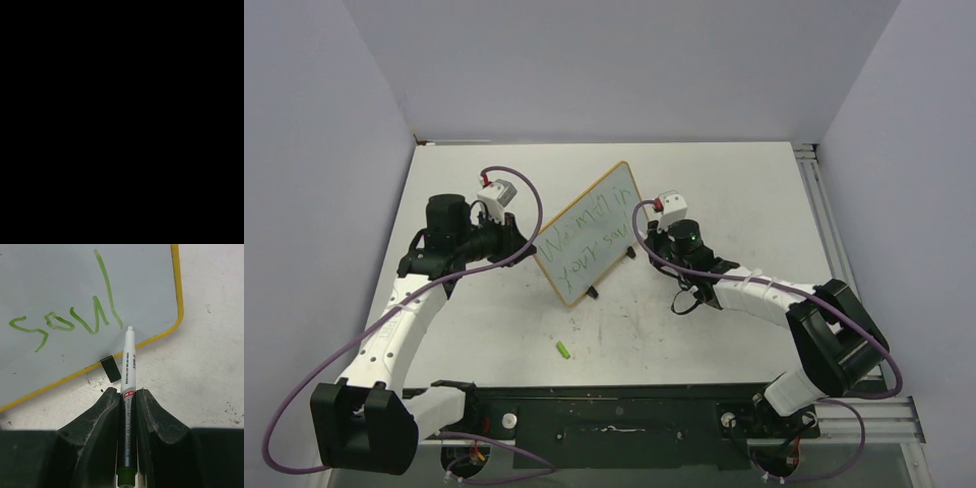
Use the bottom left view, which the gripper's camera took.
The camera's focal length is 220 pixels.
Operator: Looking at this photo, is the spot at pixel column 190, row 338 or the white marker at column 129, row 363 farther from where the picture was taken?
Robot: The spot at pixel column 190, row 338.
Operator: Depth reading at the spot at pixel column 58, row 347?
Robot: 7.6 inches.
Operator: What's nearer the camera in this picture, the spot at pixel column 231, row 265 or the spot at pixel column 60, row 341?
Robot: The spot at pixel column 60, row 341.
